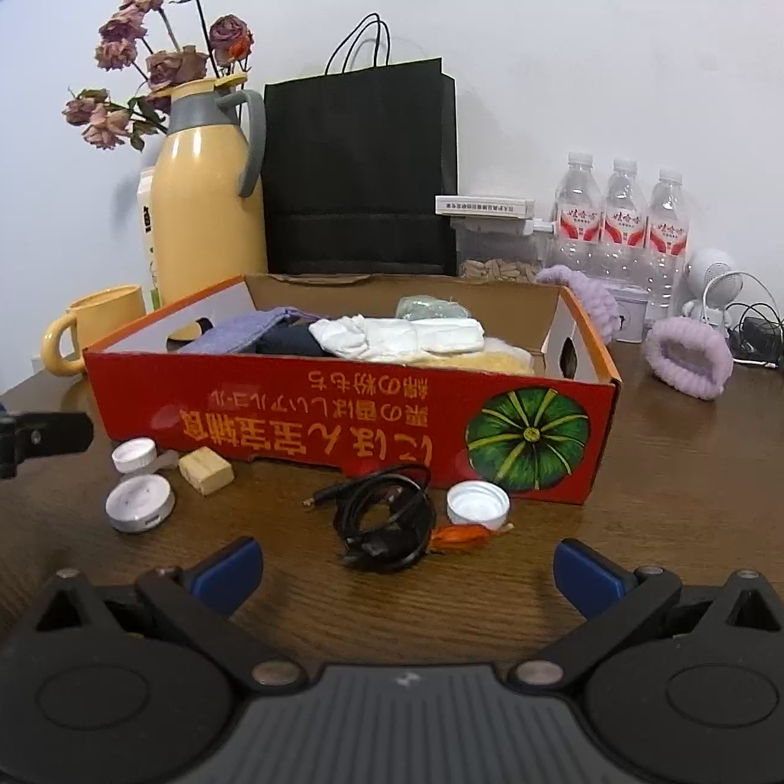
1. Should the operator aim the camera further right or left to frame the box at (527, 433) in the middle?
right
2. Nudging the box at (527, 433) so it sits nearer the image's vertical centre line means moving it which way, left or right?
left
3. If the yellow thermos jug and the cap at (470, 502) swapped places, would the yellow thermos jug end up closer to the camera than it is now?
yes
